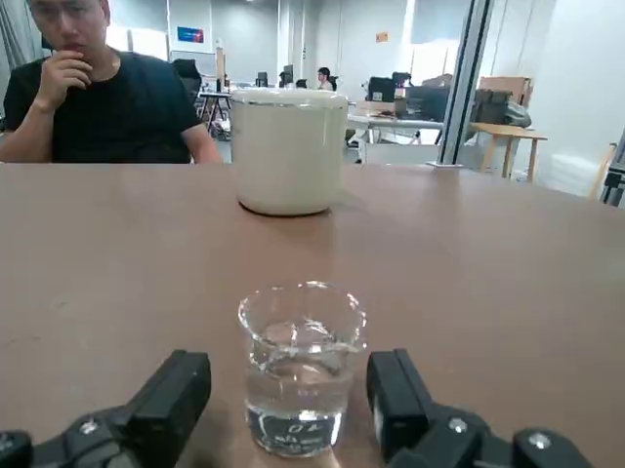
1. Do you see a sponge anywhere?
nope
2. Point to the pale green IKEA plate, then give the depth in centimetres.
I can't tell, because I don't see any pale green IKEA plate.
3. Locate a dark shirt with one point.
(93, 102)
